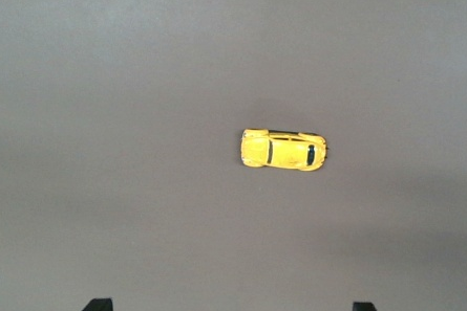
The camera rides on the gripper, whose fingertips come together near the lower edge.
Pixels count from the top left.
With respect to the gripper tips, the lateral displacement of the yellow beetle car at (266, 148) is 2 centimeters right.
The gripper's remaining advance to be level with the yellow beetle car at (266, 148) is 34 centimeters.
